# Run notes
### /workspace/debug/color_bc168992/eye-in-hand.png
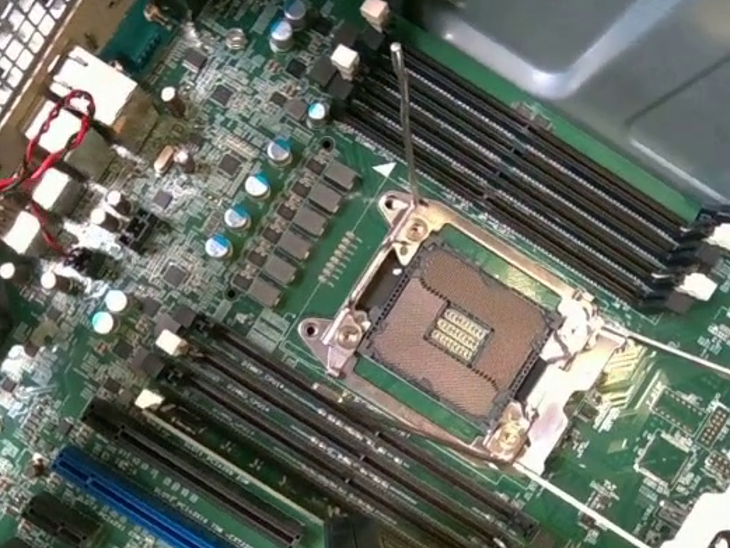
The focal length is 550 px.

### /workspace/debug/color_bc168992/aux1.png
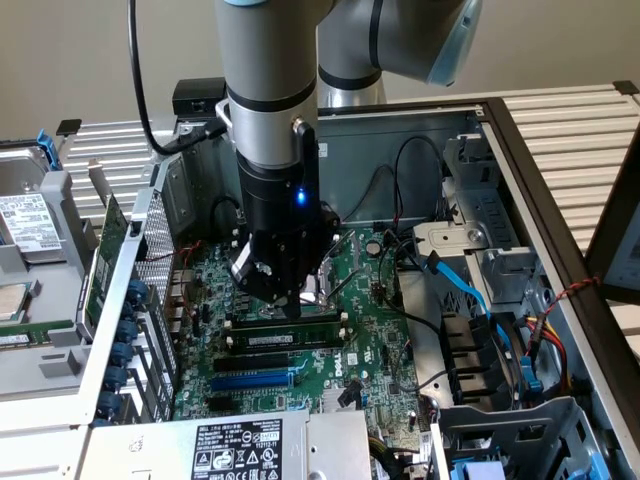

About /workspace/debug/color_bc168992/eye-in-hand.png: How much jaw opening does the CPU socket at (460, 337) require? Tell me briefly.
About 8.6 cm across.
